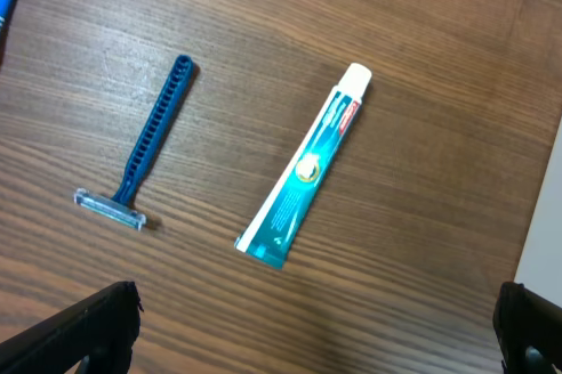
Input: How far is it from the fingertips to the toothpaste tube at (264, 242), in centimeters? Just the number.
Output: 15.4
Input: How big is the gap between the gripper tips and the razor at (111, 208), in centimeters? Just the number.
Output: 18.0
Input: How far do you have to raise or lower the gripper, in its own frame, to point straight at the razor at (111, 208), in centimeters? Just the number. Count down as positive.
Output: 4.8
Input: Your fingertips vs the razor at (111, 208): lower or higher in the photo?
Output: lower
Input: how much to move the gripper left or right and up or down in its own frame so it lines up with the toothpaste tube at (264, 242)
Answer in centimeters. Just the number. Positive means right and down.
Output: -3.6, 7.8
